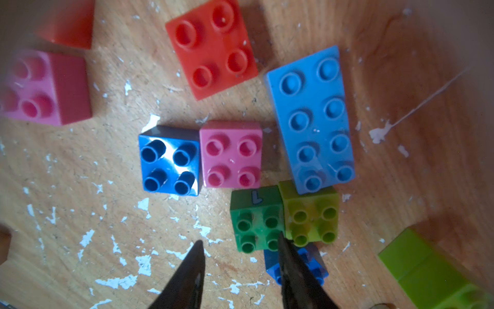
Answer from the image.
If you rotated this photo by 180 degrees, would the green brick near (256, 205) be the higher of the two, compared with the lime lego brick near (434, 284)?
no
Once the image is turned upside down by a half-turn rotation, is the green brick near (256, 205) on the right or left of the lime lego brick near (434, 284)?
right
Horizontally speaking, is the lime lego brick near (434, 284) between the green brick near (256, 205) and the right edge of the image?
yes
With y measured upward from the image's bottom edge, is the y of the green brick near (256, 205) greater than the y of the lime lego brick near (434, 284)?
yes
